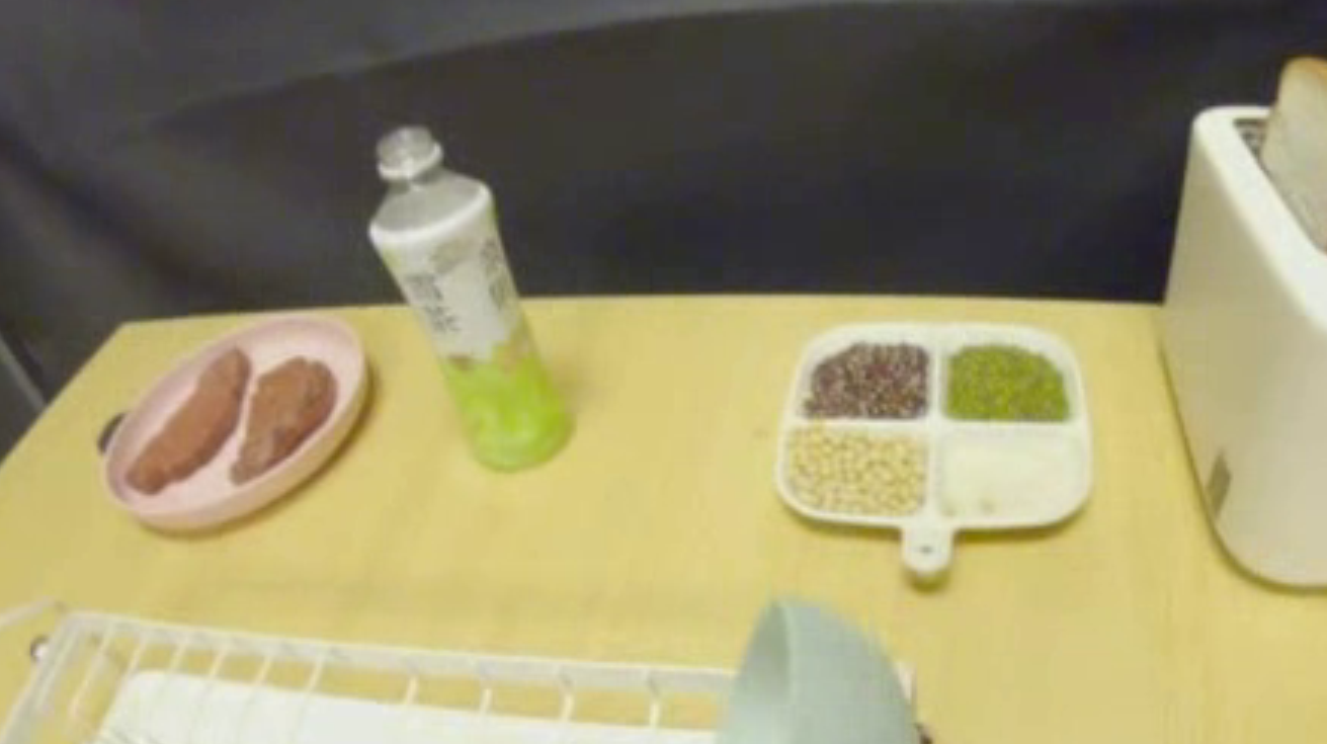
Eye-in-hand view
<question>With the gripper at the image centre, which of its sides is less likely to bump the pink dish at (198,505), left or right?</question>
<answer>right</answer>
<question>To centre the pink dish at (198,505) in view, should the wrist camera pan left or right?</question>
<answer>left</answer>
